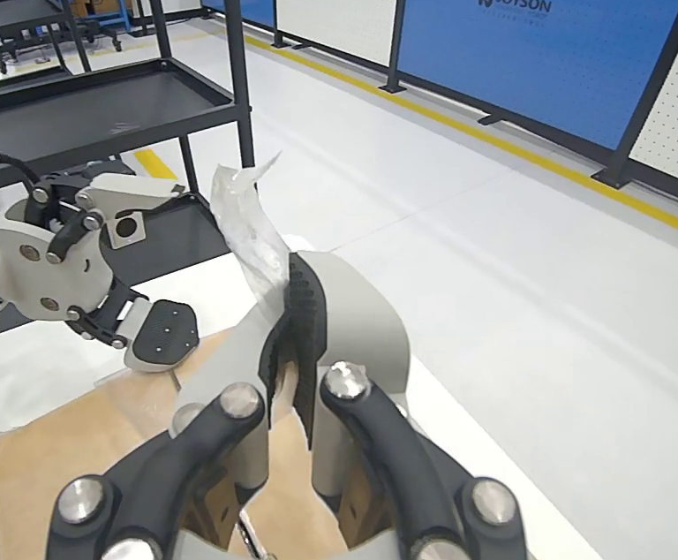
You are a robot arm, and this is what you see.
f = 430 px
Query: What's the camera's distance to the point at <627, 303> (mm)? Roughly is fine.
Result: Around 1439 mm
Query: I'd like to know the distance between the point at <666, 124> and the point at <418, 407>. Use mm. Roughly is fine.
Result: Around 1959 mm
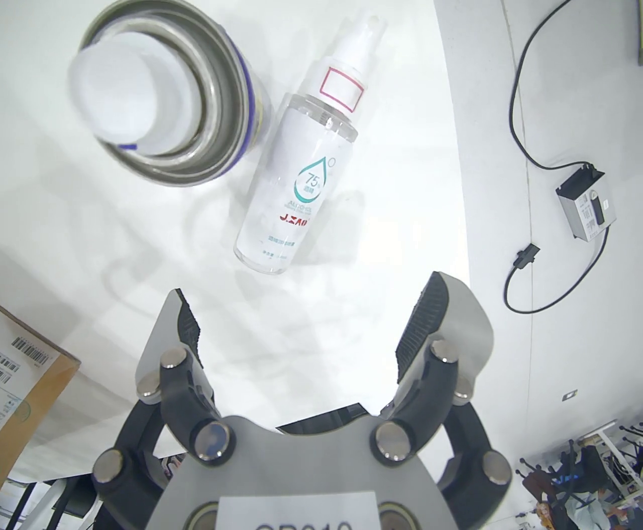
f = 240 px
Query: What's the camera's distance to the point at <495, 397> (mm)? Roughly is fine.
Result: Around 1344 mm
Query: I'd like to know the distance between the point at <210, 289> and the point at <262, 423>. Use mm. Roughly is fine.
Result: Around 222 mm
